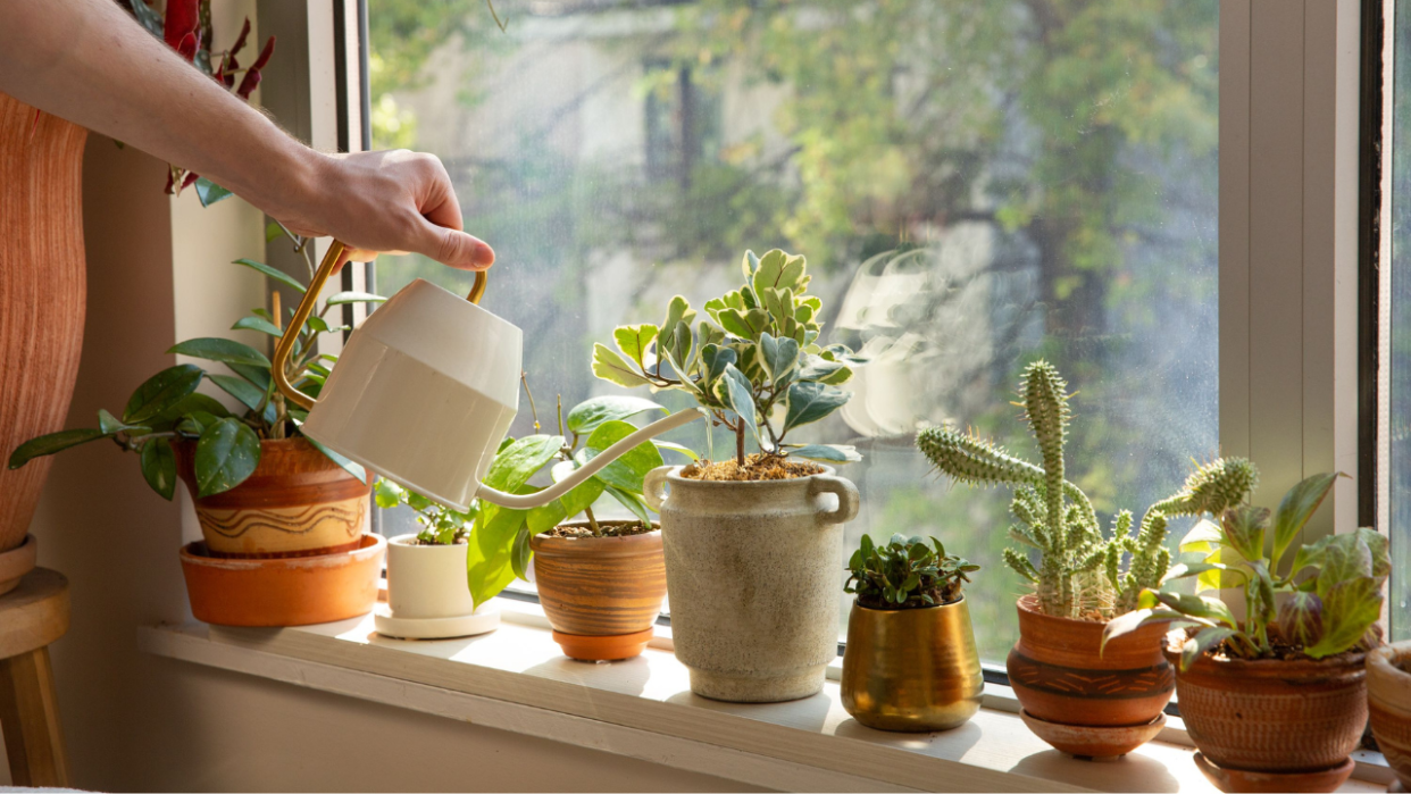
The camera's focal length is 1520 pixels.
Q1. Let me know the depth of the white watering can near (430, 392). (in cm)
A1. It's about 89.4 cm away.

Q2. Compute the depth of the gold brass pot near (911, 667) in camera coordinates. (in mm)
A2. 1041 mm from the camera.

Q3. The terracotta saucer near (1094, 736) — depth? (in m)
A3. About 0.991 m from the camera.

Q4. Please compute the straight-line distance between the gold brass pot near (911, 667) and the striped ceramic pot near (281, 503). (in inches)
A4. The distance is about 23.4 in.

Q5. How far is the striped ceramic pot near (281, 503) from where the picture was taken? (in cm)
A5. 132.9 cm or so.

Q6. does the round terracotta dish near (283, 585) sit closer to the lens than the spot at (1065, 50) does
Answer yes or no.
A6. no

